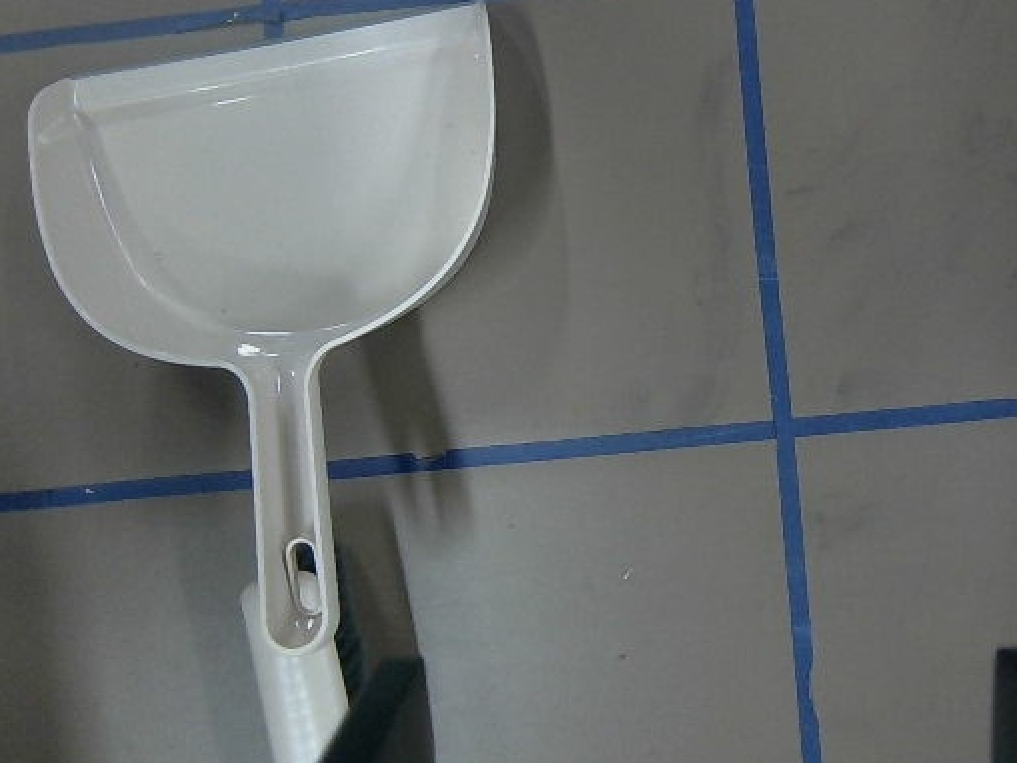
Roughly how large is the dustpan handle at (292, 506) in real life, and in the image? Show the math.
Real span ≈ 12.6 cm
Edge pixels: (282, 361), (302, 651)
Span in pixels = √((302 - 282)² + (651 - 361)²) = 291 px
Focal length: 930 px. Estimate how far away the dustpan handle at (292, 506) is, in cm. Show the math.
Depth = focal length · real span / span in pixels = 930 · 12.6 / 291 = 40.3 cm
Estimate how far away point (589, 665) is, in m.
0.476
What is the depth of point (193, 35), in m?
0.475
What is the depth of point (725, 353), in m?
0.472
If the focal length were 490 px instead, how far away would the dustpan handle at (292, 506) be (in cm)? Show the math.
Depth = focal length · real span / span in pixels = 490 · 12.6 / 291 = 21.2 cm
